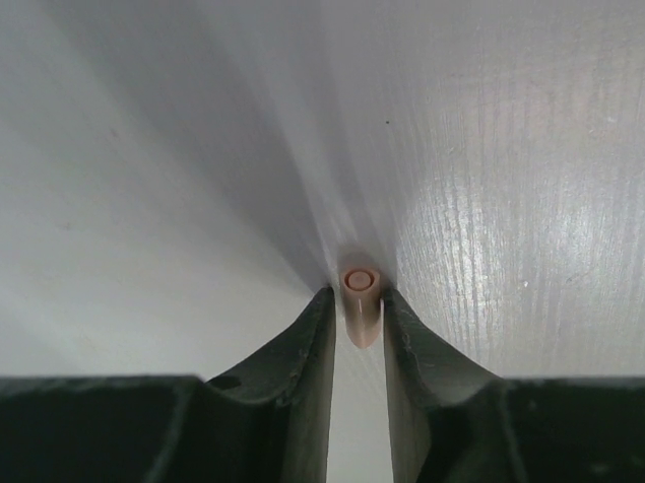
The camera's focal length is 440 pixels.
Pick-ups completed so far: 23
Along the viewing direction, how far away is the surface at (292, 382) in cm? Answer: 7.2 cm
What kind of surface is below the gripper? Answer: A plain, pale, slightly shiny surface
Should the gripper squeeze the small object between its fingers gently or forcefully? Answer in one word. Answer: Gently
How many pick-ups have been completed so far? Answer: 23 pick-ups
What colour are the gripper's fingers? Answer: The gripper's fingers are black.
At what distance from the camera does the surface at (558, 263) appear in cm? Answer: 12.7 cm
